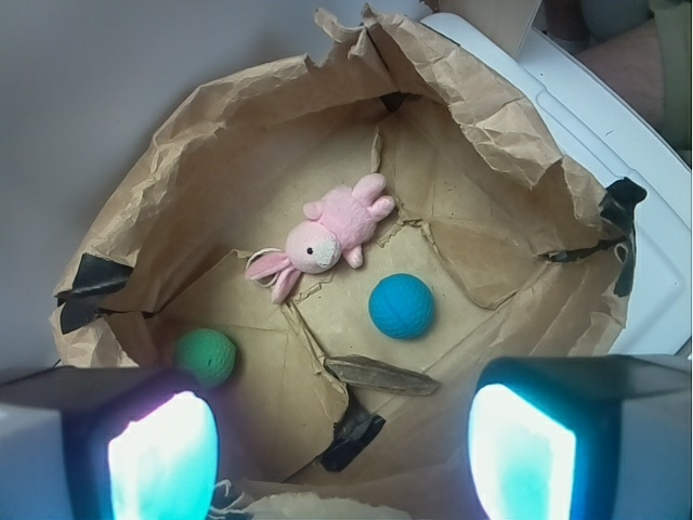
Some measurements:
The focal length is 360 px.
the blue ball @ [401, 307] how wide
A) 7 cm
B) 18 cm
C) 11 cm
D) 4 cm
=> D) 4 cm
Could you estimate how far the pink bunny is from the camera?
A) 22 cm
B) 32 cm
=> A) 22 cm
Give the depth of the wide basin relative to the camera.
A) 46 cm
B) 24 cm
=> B) 24 cm
What depth would a depth sensor at the camera report for the green ball @ [207, 355]?
A) 11 cm
B) 23 cm
C) 8 cm
D) 16 cm
=> B) 23 cm
